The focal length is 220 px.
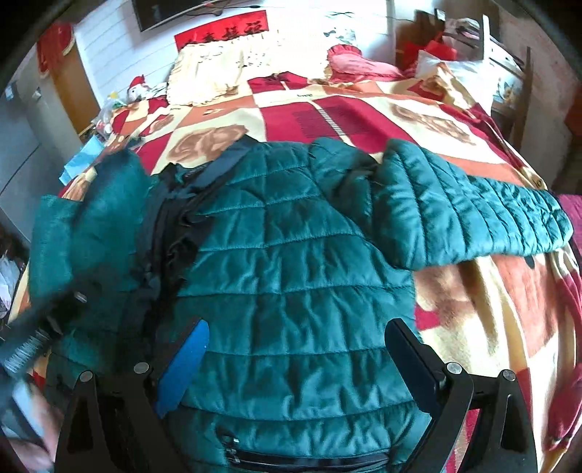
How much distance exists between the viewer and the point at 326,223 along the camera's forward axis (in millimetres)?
200

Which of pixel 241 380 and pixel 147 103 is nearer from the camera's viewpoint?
pixel 241 380

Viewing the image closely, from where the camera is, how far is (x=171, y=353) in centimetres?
7.3

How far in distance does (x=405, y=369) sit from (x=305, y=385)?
0.075 meters

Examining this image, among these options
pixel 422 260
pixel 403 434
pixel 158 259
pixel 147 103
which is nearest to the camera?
pixel 403 434

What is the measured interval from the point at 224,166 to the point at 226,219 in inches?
3.66

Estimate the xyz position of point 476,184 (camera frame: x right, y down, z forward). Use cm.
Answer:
(26.2, -10.4, 22.7)

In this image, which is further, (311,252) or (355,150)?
(355,150)

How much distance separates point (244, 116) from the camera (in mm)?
450

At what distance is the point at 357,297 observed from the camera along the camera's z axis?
0.163 meters

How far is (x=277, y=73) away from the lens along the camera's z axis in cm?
70.2

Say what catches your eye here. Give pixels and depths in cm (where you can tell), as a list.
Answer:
- grey cabinet [18,138]
- stuffed toy [140,87]
- red pillow [357,61]
- teal quilted jacket [291,273]: 18.3 cm
- cream pillow [218,73]: 68.2 cm

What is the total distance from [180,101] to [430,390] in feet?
3.590

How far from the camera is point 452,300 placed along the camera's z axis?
0.171m

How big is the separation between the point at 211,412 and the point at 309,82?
99.9 cm

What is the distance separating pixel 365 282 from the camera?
16.8 centimetres

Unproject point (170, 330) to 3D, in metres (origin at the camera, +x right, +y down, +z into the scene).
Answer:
(-0.103, 0.062, 0.162)

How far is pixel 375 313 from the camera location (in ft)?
0.506
